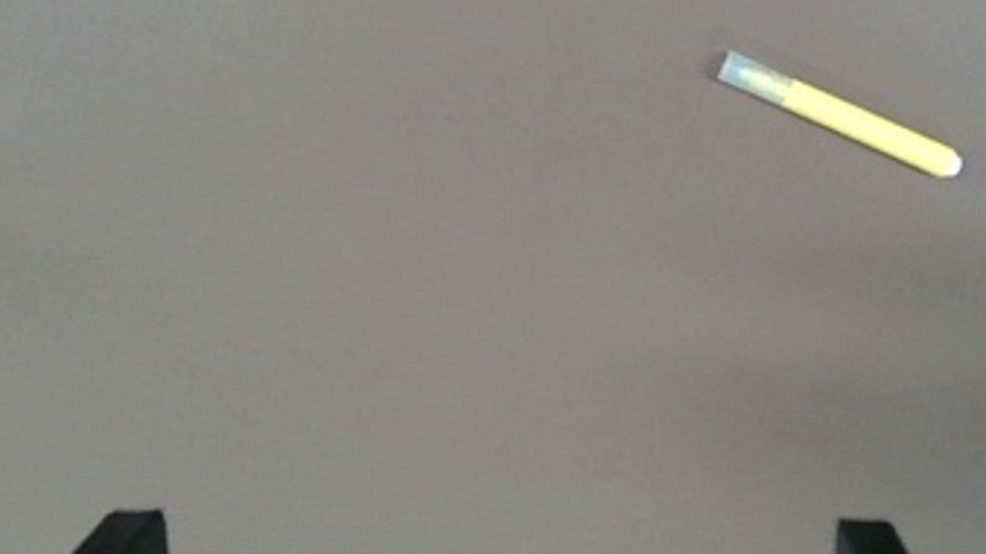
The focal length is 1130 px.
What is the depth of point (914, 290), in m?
0.600
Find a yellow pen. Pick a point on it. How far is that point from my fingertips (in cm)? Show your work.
Where the fingertips would meet: at (513, 543), depth ≈ 16.4 cm
Yellow pen: at (838, 118), depth ≈ 57.8 cm
Ahead = object depth − fingertip depth = 57.8 − 16.4 = 41.4 cm
Right of the fingertips ≈ 13.9 cm
Down from the fingertips ≈ -6.7 cm
Total distance = √(ahead² + right² + down²) = √(41.4² + 13.9² + (-6.7)²) = 44.2 cm
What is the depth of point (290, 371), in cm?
60.4
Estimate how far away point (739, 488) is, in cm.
61.9
